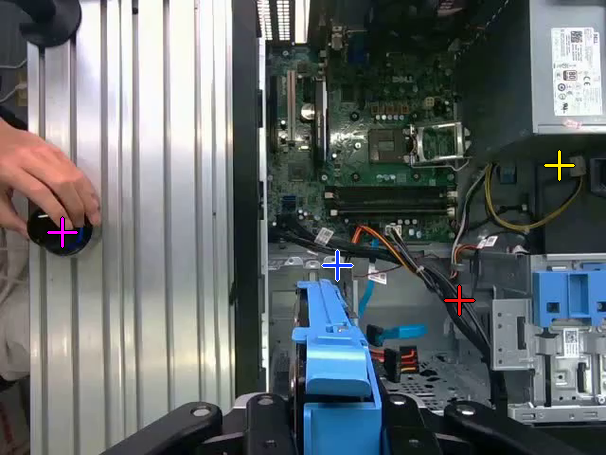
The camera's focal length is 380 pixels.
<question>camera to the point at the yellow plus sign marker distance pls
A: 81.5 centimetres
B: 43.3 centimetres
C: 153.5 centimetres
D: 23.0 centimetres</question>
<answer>B</answer>
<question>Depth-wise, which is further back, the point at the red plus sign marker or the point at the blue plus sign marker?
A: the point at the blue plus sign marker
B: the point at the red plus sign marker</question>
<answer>B</answer>
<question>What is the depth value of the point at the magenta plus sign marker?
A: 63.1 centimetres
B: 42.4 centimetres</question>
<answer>B</answer>
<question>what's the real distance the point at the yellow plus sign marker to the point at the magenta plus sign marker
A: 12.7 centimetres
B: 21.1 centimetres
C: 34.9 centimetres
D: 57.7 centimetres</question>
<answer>D</answer>
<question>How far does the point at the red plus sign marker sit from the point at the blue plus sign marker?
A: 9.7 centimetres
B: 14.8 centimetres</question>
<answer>B</answer>
